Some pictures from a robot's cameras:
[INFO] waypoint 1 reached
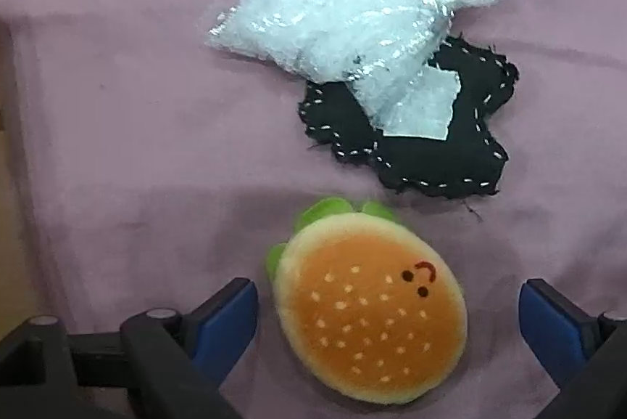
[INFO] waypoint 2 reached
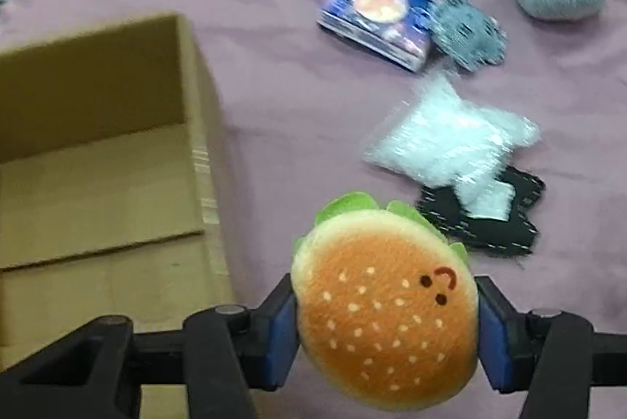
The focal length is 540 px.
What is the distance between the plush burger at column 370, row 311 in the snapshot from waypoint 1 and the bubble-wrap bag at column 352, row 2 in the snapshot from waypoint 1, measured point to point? approximately 9.0 centimeters
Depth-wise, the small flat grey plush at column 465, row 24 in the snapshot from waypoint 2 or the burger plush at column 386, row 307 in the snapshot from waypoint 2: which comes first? the burger plush
